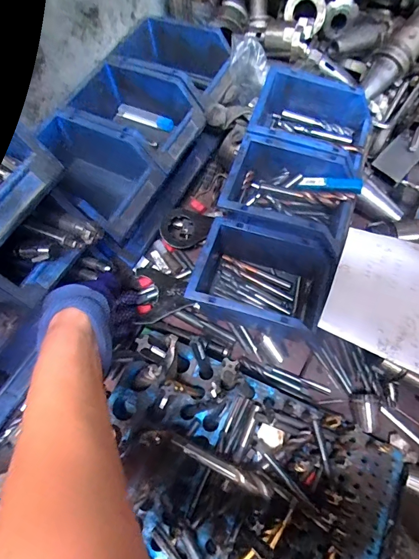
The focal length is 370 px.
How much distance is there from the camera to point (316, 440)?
0.367 metres

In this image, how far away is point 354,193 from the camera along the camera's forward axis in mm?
425

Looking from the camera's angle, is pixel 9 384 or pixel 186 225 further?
pixel 186 225

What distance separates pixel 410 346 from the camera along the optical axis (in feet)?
1.266

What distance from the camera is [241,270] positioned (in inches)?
17.99

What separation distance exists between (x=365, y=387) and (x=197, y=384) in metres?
0.199

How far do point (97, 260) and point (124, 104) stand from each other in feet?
0.755

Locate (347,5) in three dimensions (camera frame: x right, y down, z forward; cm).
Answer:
(20.3, -40.4, 54.8)

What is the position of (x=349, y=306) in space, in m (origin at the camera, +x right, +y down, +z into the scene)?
(0.152, 0.029, 0.402)

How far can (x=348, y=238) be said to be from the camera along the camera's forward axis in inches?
17.20

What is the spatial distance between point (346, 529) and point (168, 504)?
17.6 cm

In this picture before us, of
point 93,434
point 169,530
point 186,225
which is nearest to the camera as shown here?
point 93,434

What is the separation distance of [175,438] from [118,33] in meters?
0.511

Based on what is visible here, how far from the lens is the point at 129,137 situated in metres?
0.423

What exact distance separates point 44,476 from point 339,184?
1.304 feet

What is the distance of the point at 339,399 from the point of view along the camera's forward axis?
429 millimetres

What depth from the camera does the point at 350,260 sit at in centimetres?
41.5

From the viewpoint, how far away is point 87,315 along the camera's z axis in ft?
1.040

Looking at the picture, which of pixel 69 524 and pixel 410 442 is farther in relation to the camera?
pixel 410 442

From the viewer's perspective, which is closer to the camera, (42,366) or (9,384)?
(42,366)

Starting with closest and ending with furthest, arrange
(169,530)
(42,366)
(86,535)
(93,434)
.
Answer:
1. (86,535)
2. (93,434)
3. (42,366)
4. (169,530)

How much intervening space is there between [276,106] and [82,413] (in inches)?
17.62

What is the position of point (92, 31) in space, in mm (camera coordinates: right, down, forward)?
(-146, -308, 463)
